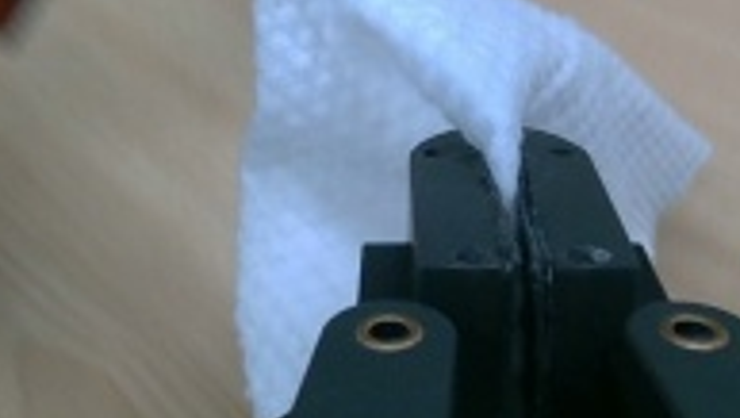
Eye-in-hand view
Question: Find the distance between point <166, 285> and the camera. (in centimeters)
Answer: 21.0 cm

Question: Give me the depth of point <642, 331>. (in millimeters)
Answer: 68 mm

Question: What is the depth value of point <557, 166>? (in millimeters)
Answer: 90 mm

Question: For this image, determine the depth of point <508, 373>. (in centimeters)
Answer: 7.8 cm

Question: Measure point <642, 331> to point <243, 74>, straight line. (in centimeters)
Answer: 20.4 cm

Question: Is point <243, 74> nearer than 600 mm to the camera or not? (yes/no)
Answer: Yes

